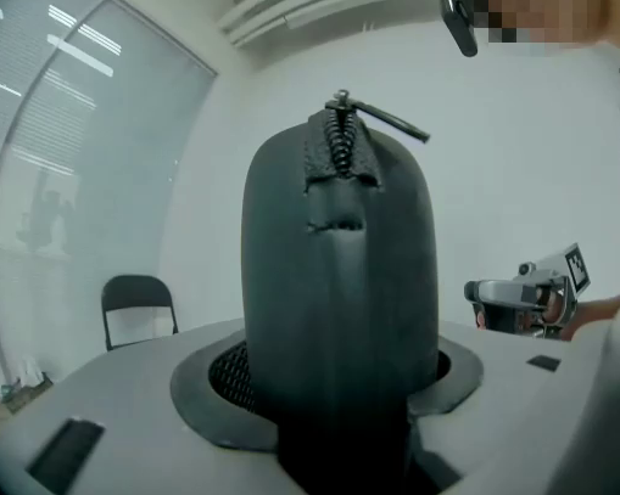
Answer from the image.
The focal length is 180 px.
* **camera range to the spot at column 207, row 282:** 1183 millimeters
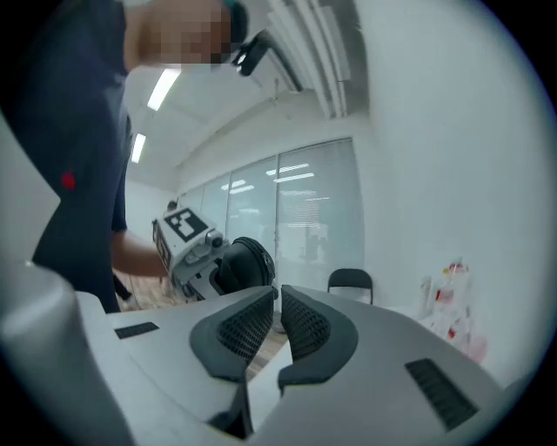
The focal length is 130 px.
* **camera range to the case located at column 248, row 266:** 144 millimeters
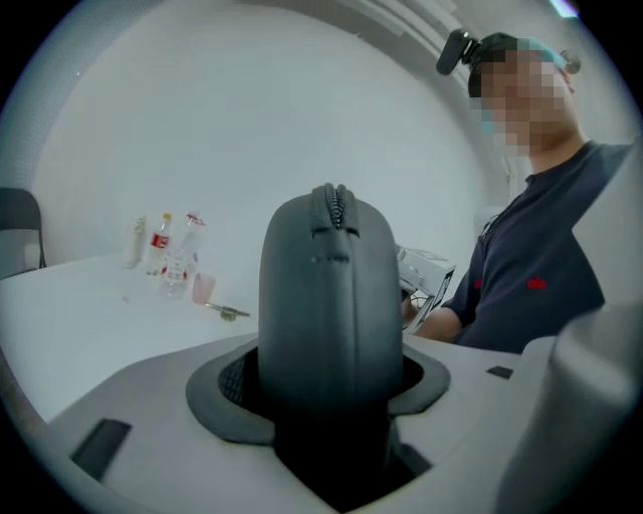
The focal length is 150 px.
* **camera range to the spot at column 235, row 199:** 492 millimeters
